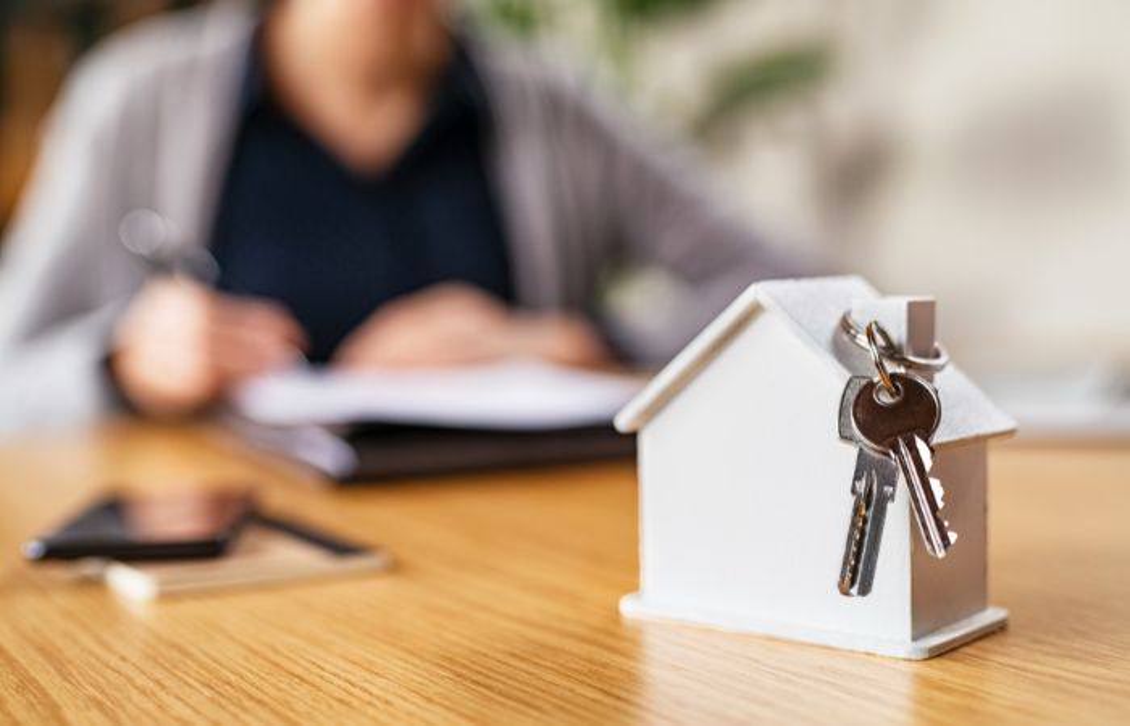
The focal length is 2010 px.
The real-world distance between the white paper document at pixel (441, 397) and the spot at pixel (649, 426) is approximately 53 centimeters.
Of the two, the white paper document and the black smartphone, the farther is the white paper document.
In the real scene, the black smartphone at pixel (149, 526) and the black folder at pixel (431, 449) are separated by 30 centimeters, point to point.
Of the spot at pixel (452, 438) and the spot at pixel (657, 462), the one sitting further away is the spot at pixel (452, 438).
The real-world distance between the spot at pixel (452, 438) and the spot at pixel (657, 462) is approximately 43 centimeters.
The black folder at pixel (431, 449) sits 122 centimeters from the camera.
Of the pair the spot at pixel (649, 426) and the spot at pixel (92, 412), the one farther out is the spot at pixel (92, 412).
